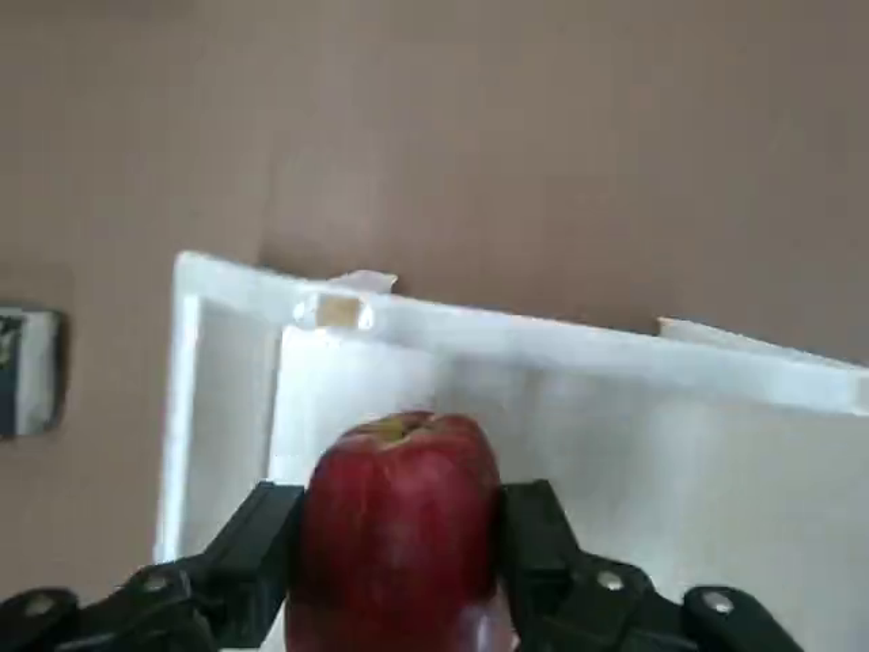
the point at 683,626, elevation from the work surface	15.0cm
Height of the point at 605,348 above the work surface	10.9cm
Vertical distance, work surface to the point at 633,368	10.9cm
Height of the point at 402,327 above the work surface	11.0cm
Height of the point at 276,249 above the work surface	0.0cm
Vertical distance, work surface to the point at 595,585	14.3cm
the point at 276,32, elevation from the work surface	0.0cm
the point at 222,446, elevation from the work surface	3.8cm
